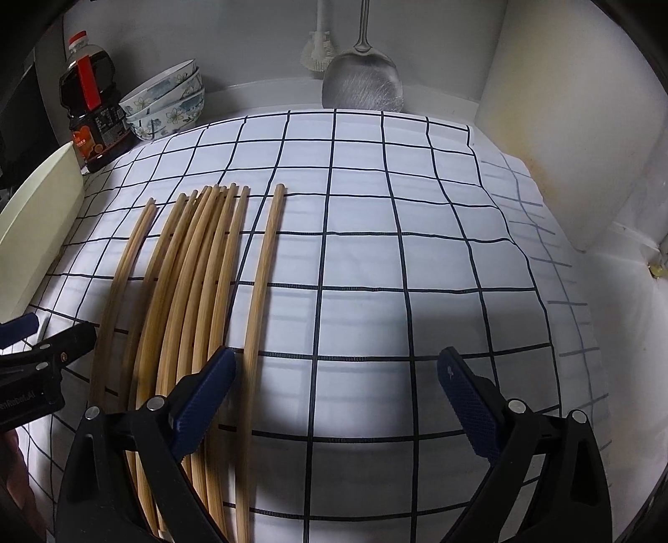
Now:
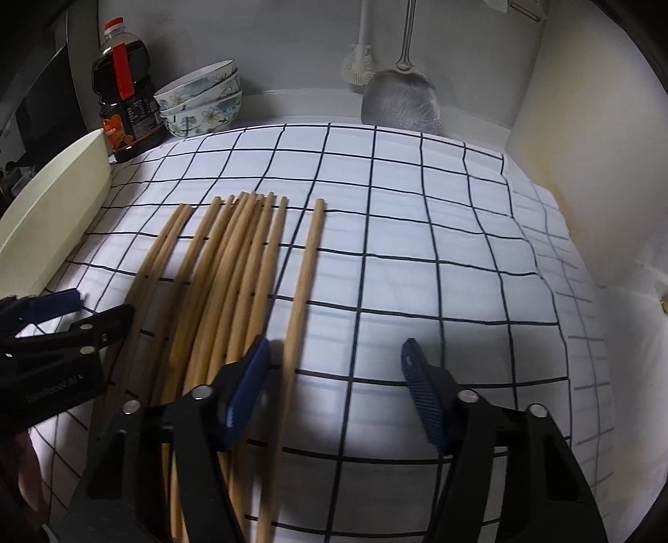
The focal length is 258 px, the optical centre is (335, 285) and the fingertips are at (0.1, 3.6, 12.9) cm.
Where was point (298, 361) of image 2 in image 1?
[262, 343]
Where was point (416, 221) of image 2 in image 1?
[378, 197]
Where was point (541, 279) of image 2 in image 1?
[514, 245]
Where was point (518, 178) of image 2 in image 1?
[486, 148]
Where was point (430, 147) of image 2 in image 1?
[392, 124]
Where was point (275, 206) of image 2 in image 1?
[237, 196]
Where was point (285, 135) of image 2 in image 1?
[246, 127]
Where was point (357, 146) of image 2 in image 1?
[317, 130]
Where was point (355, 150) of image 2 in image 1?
[315, 134]
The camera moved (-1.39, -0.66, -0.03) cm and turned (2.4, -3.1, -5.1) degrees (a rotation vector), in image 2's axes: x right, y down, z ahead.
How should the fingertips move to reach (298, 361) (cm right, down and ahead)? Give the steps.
Match in image 1: (262, 343)
Lens distortion: too large to triangulate
Depth ≈ 12.3 cm
Right of the camera ≈ -1.8 cm
Down from the camera ≈ 3.8 cm
Offset = (right, down, depth) − fingertips = (-1.8, 3.8, 12.3) − (0.1, 3.6, 12.9) = (-1.9, 0.2, -0.6) cm
If I closed now, would that point be between the fingertips? yes
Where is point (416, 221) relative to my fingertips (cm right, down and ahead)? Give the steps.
Match in image 1: (378, 197)
Lens distortion: too large to triangulate
Depth ≈ 18.1 cm
Right of the camera ≈ 6.0 cm
Down from the camera ≈ -4.7 cm
Offset = (right, down, depth) − fingertips = (6.0, -4.7, 18.1) − (0.1, 3.6, 12.9) = (5.9, -8.3, 5.2) cm
If I closed now, would that point be between the fingertips? no
